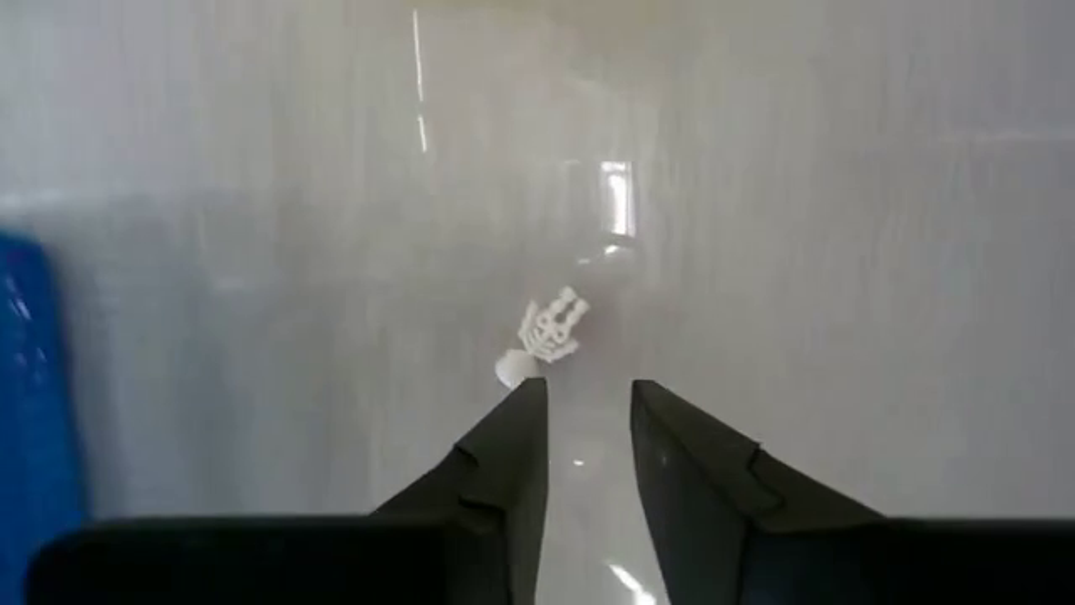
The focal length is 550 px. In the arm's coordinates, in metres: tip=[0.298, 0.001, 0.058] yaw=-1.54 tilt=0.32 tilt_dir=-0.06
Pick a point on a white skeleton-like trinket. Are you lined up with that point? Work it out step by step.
White skeleton-like trinket: pixel (546, 330)
Where the gripper would land: (569, 361)
Error right in the picture ≈ -0.008 m
Error up in the picture ≈ 0.010 m
Picture right, in the arm's axes = (cos(yaw), sin(yaw)) = (cos(-1.54), sin(-1.54)) = (0.031, -1.000)
Picture up, in the arm's axes = (-sin(yaw), cos(yaw)) = (1.000, 0.031)
Move = error right × picture right + error up × picture up = -0.008 × (0.031, -1.000) + 0.010 × (1.000, 0.031) = (0.010, 0.008) m
Target = tip + move = (0.298, 0.001) + (0.010, 0.008) = (0.308, 0.009) m
Distance to move = √(0.010² + 0.008²) = 0.013 m
Lined up (within 0.02 m)? 0.013 < 0.02, so yes
